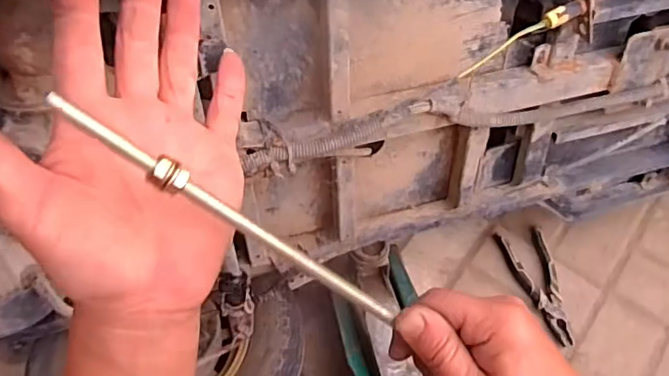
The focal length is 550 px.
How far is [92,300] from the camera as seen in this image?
0.761 ft

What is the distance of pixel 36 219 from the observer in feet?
0.707

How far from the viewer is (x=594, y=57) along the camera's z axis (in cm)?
61.9

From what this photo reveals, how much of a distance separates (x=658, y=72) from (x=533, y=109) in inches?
6.34

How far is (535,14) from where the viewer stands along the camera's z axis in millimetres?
581

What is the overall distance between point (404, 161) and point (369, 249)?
0.427ft

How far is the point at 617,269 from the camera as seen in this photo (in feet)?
2.889

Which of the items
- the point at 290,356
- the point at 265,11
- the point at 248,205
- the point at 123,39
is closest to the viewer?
the point at 123,39

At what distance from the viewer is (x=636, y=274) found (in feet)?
2.869

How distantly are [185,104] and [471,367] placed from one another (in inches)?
7.53

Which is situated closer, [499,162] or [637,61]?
[637,61]

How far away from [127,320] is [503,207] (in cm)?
58.2

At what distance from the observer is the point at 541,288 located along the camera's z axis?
83.8 centimetres

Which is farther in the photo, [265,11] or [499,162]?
[499,162]

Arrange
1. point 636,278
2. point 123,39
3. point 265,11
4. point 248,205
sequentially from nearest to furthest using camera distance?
point 123,39 → point 265,11 → point 248,205 → point 636,278

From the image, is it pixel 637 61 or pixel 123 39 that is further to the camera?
pixel 637 61

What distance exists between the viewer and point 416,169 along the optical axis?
0.670 m

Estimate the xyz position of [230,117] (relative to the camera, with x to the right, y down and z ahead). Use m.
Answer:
(-0.053, -0.036, 0.281)

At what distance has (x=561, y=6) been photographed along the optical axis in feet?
1.762

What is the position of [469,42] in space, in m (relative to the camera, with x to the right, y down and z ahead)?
(0.141, -0.152, 0.566)

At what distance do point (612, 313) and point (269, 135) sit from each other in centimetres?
63.0

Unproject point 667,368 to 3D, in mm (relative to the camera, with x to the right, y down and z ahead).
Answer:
(489, 264, 801)

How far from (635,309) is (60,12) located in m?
0.883
